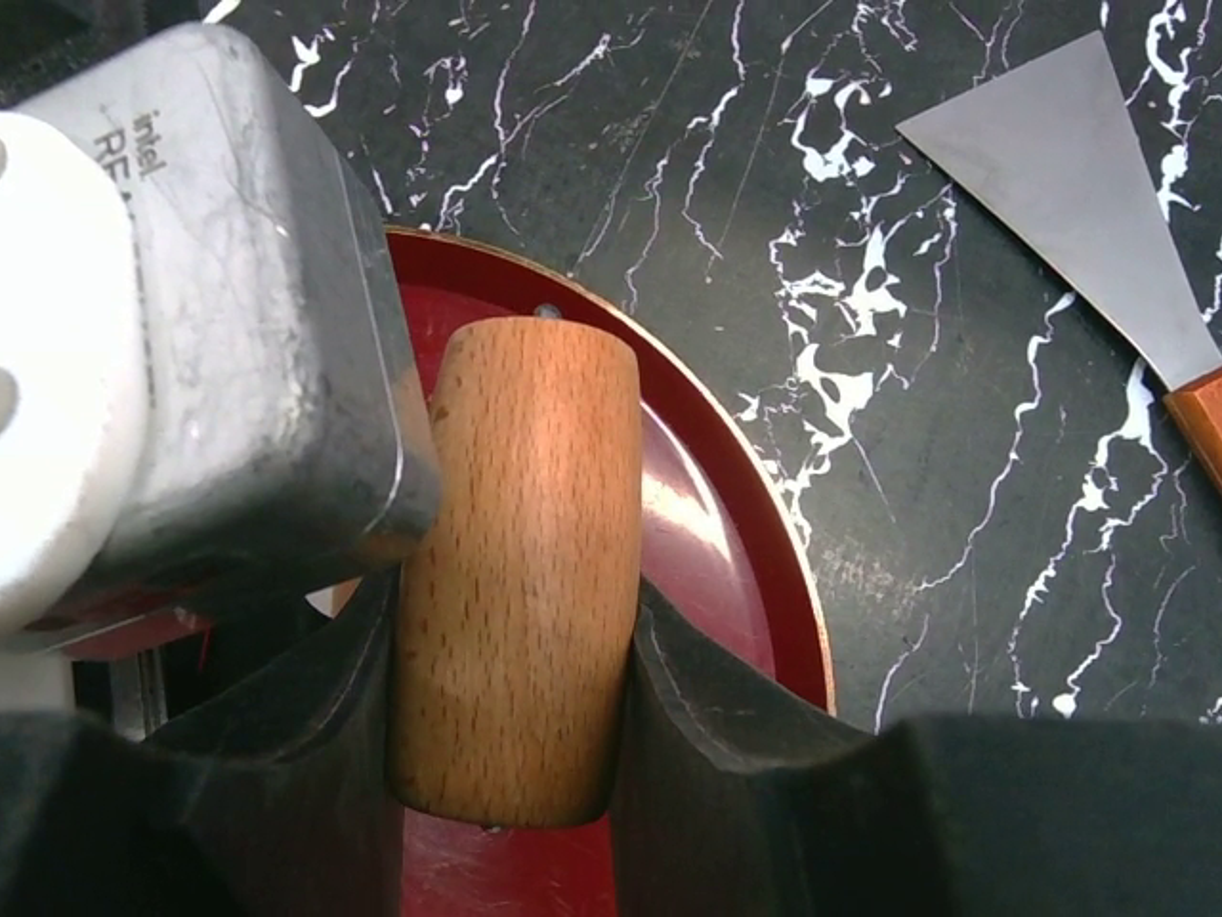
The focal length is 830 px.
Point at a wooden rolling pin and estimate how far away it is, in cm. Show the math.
Pixel: (520, 581)
Endpoints: (493, 823), (549, 320)
Span in pixels = √((549 − 493)² + (823 − 320)²) = 506 px
Actual span ≈ 6.6 cm
Depth = focal length × actual span / span in pixels = 830 × 6.6 / 506 = 10.8 cm
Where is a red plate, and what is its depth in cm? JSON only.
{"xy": [722, 562], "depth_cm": 26.9}
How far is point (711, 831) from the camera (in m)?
0.06
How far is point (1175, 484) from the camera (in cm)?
27.5
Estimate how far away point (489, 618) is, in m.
0.10
